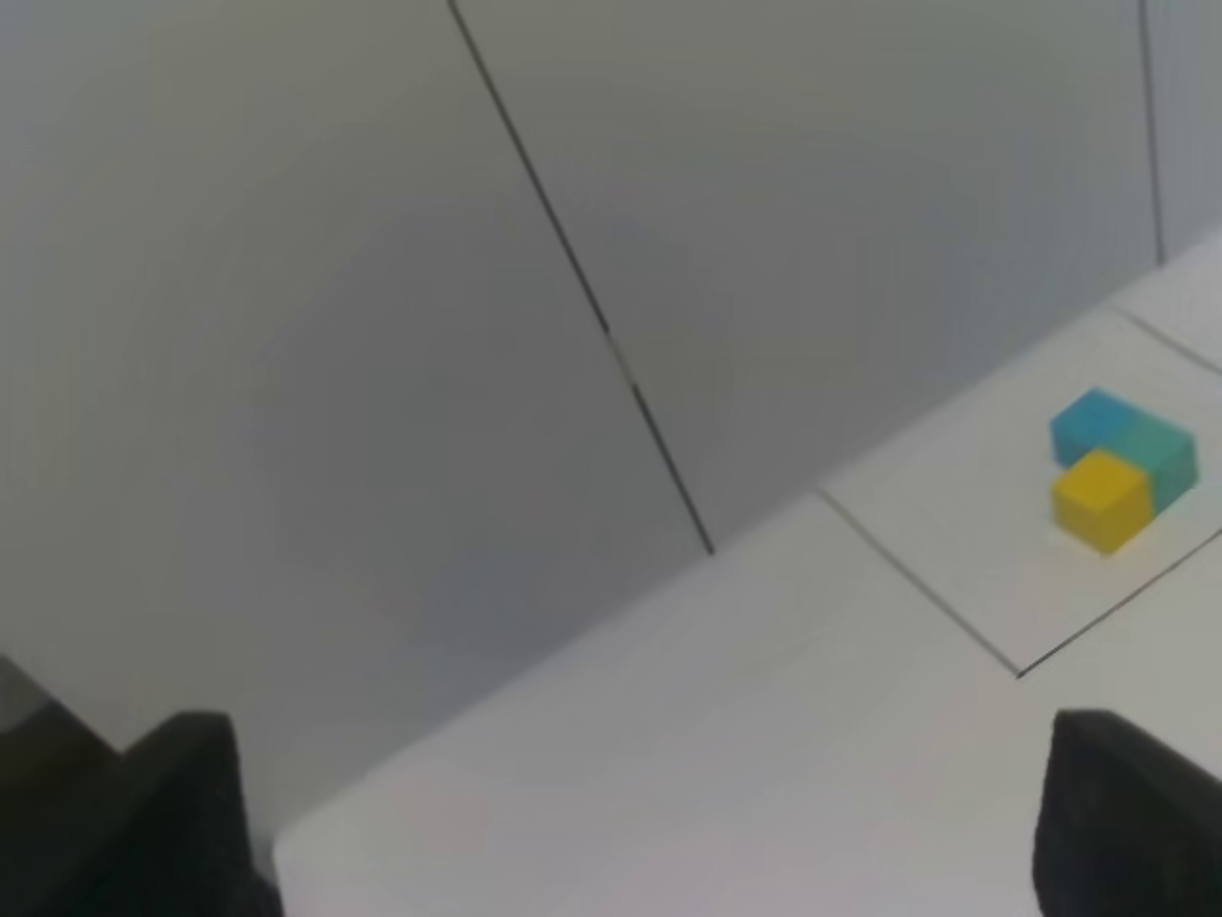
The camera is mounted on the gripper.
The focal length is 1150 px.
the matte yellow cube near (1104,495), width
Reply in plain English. Side to side, the width of the matte yellow cube near (1104,495) is about 56 millimetres.
